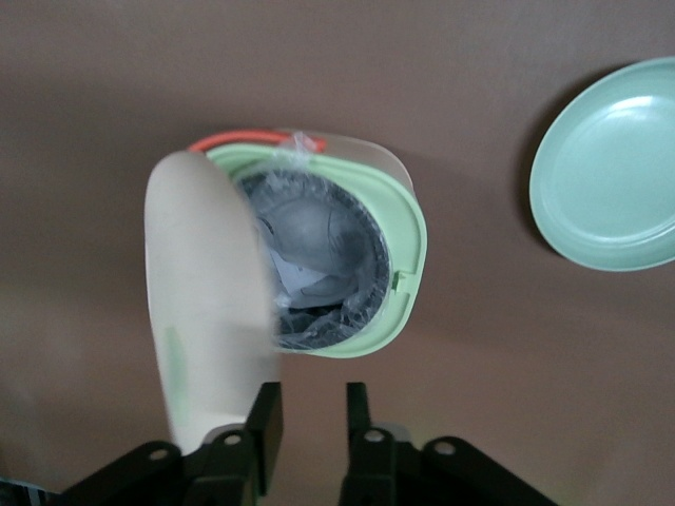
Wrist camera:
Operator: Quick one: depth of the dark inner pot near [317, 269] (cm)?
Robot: 29.7 cm
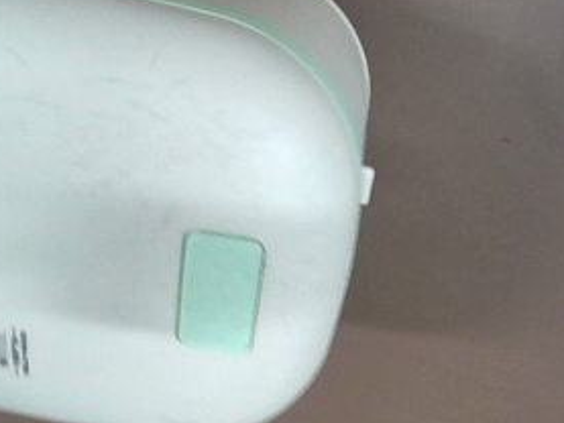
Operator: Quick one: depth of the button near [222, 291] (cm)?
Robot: 25.6 cm
